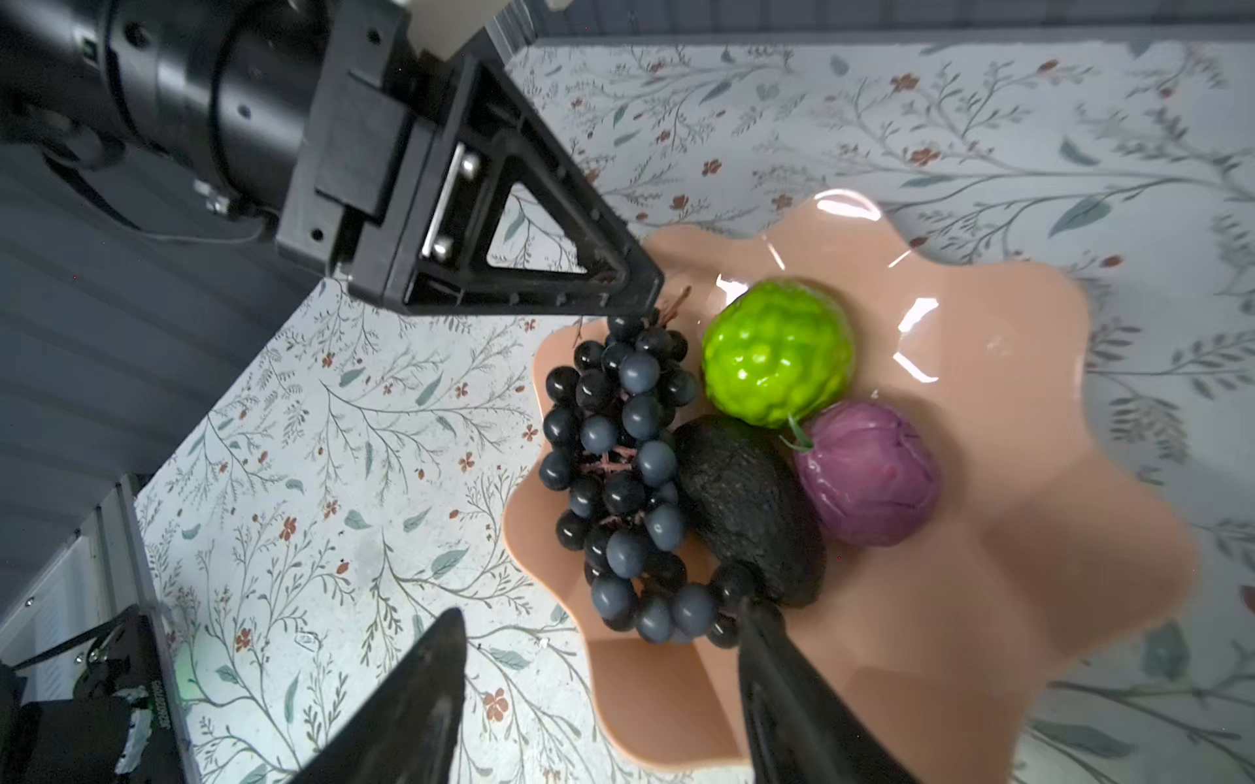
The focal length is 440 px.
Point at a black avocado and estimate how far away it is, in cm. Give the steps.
Position in the image: (752, 515)
Opposite edges: (701, 537), (800, 486)
Apparent span = √((800 - 701)² + (537 - 486)²) = 111 px
True span ≈ 4.8 cm
Depth = focal length × true span / apparent span = 440 × 4.8 / 111 = 19.0 cm
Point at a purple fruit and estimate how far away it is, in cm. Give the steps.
Position in the image: (869, 475)
Opposite edges: (814, 506), (919, 438)
Apparent span = √((919 - 814)² + (506 - 438)²) = 125 px
True span ≈ 5.0 cm
Depth = focal length × true span / apparent span = 440 × 5.0 / 125 = 17.6 cm
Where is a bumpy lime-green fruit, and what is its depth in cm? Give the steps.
Position in the image: (778, 347)
Opposite edges: (703, 353), (854, 353)
Apparent span = 854 - 703 = 151 px
True span ≈ 6.6 cm
Depth = focal length × true span / apparent span = 440 × 6.6 / 151 = 19.2 cm
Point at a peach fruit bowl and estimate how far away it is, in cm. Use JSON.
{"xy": [1048, 562], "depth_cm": 15.3}
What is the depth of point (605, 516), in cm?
19.9
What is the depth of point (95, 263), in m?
0.434
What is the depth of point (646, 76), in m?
0.462
